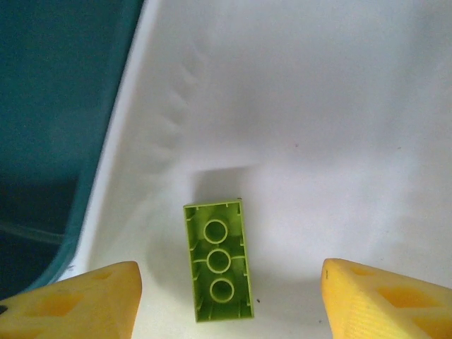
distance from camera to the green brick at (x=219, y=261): 5.9 inches
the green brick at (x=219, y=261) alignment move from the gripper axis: left by 0.2 inches, down by 1.5 inches
